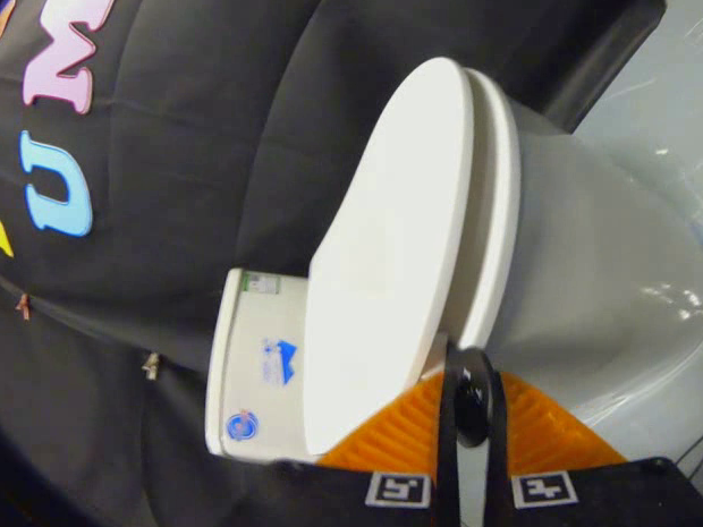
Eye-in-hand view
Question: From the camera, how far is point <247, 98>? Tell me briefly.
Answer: 655 mm or so.

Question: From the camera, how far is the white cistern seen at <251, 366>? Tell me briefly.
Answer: 547 mm or so.

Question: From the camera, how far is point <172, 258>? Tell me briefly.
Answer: 1000 mm or so.

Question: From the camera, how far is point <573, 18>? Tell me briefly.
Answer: 485 mm or so.

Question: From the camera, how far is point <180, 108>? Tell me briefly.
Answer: 659 mm or so.

